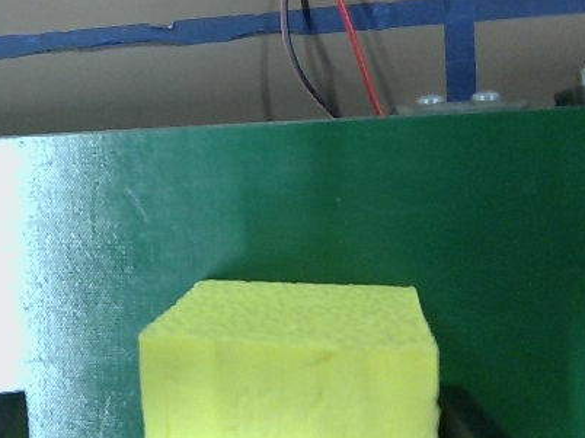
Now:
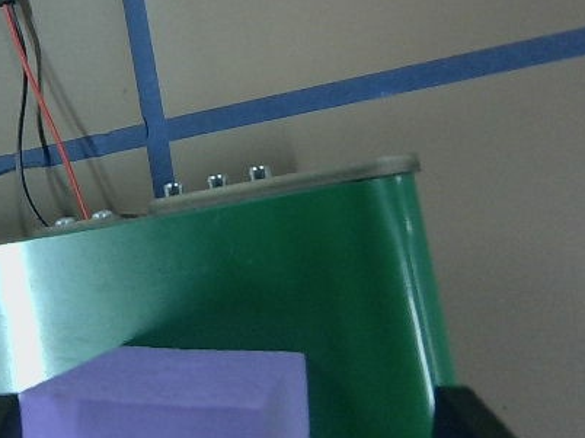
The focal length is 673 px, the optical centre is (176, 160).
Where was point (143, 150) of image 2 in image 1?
[438, 28]
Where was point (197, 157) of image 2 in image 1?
[508, 45]
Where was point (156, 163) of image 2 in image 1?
[453, 46]
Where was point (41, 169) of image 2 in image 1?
[299, 36]
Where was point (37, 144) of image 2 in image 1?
[296, 6]
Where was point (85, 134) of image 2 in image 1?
[363, 1]
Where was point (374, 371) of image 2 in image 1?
out of view
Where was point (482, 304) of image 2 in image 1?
out of view
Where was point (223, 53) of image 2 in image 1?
out of view
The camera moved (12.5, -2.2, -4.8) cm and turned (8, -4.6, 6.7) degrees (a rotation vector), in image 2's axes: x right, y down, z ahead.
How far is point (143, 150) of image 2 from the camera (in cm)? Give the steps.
Match in image 1: (438, 28)
Lens distortion: small
Without the rotation = (438, 28) rotated by (-8, 4.6, -6.7) degrees = (484, 88)
Shift in x = 484 - 143 = 341 px
Pixels from centre = 484 - 176 = 308 px
Depth = (focal length × move right - pixels from centre × move ahead) / shift = (673 × 12.5 - 308 × (-4.8)) / 341 = (8412.5 - (-1478.4)) / 341 = 9890.9 / 341 = 29.0 cm
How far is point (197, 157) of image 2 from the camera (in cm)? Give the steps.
Match in image 1: (508, 45)
Lens distortion: small
Without the rotation = (508, 45) rotated by (-8, 4.6, -6.7) degrees = (560, 95)
Shift in x = 560 - 197 = 363 px
Pixels from centre = 560 - 176 = 384 px
Depth = (focal length × move right - pixels from centre × move ahead) / shift = (673 × 12.5 - 384 × (-4.8)) / 363 = (8412.5 - (-1843.2)) / 363 = 10255.7 / 363 = 28.3 cm
